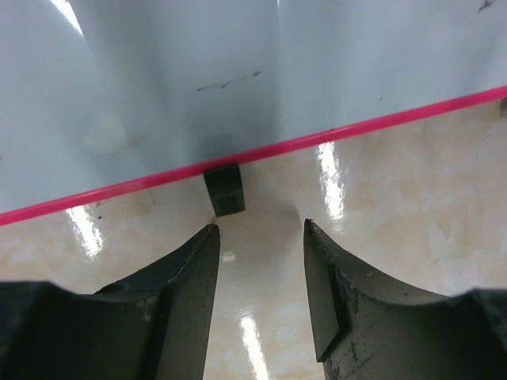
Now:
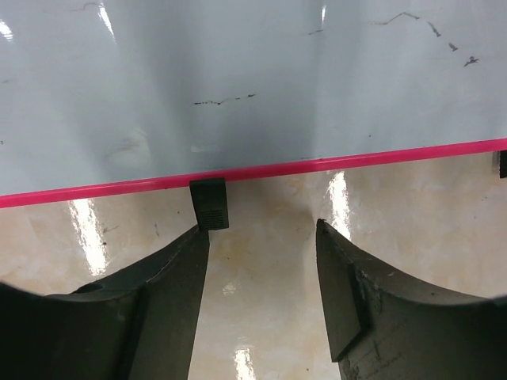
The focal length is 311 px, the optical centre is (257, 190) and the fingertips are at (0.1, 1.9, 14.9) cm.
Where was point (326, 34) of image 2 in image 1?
out of view
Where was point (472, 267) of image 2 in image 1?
[474, 208]
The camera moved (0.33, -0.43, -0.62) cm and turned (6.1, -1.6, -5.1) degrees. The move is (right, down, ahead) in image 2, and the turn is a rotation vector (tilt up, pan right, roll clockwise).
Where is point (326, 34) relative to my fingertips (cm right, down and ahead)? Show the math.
In image 1: out of view, so can't triangulate
Depth by eye ≈ 13.6 cm
Right of the camera = (x - centre x) · depth / focal length = (326 - 257) · 13.6 / 311 = 3.0 cm
Down from the camera = (y - centre y) · depth / focal length = (34 - 190) · 13.6 / 311 = -6.8 cm
From the fingertips = (right, down, depth) - fingertips = (3.0, -6.8, 13.6) - (0.1, 1.9, 14.9) = (2.9, -8.7, -1.3) cm
Would the fingertips close on that exact spot? no
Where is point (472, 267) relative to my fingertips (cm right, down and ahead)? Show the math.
In image 1: (474, 208)
Lens distortion: small
With the camera's turn undone = (474, 208) rotated by (-6.1, 1.6, 5.1) degrees = (487, 263)
Disparity in x = 487 - 472 = 15 px
Pixels from centre = 487 - 257 = 230 px
Depth = (focal length · move right - pixels from centre · move ahead) / disparity = (311 · 0.33 - 230 · (-0.62)) / 15 = (102.63 - (-142.6)) / 15 = 245.23 / 15 = 16.3 cm
Right of the camera ≈ 11.4 cm
Down from the camera ≈ 4.2 cm
From the fingertips = (right, down, depth) - fingertips = (11.4, 4.2, 16.3) - (0.1, 1.9, 14.9) = (11.3, 2.3, 1.4) cm
Would the fingertips close on that exact spot? no
